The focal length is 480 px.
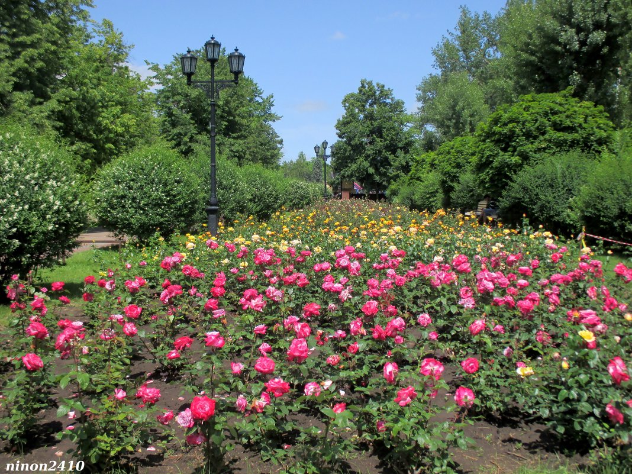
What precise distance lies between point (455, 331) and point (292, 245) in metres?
2.61

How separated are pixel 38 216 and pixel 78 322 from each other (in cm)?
411

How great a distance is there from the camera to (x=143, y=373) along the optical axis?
407 centimetres

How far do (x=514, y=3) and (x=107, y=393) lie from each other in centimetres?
4102

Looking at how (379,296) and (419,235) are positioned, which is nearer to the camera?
(379,296)

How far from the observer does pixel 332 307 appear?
12.7 feet

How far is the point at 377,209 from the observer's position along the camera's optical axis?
1608 centimetres

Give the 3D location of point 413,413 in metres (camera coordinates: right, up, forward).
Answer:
(0.52, -0.94, 2.55)

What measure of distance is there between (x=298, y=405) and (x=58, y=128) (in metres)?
24.1

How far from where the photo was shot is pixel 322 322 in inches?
185

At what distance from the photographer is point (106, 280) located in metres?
5.15

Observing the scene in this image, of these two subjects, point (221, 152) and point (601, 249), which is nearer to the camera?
point (601, 249)

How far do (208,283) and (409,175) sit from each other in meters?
30.5

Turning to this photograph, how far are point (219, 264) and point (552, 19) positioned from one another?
1722 cm

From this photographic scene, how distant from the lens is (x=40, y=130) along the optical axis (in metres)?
18.9

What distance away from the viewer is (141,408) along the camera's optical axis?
3.31m

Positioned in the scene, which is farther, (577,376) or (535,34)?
(535,34)

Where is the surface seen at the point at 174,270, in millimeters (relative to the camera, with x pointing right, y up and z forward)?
(-1599, -374, 5430)

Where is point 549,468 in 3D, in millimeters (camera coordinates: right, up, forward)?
(1341, -1329, 2766)

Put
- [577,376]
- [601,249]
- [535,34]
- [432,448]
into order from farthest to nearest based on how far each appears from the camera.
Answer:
[535,34] → [601,249] → [577,376] → [432,448]

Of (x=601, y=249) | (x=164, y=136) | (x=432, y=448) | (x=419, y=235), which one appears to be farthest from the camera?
(x=164, y=136)

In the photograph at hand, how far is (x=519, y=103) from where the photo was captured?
1541cm

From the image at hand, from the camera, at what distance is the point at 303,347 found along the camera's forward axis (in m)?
2.61
